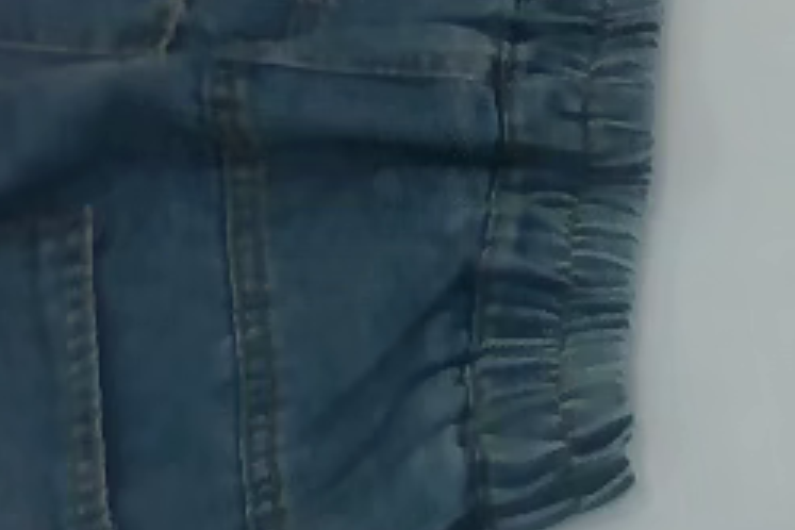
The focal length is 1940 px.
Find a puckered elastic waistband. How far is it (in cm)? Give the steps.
Position in the image: (547, 439)
Opposite edges: (492, 204), (639, 215)
Apparent size = sqrt((639 - 492)**2 + (215 - 204)**2) = 147 px
Physical size ~ 4.0 cm
Distance from the camera = focal length * physical size / apparent size = 1940 * 4.0 / 147 = 52.8 cm
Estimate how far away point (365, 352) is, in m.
0.49
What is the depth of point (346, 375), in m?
0.49
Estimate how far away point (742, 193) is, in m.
0.55
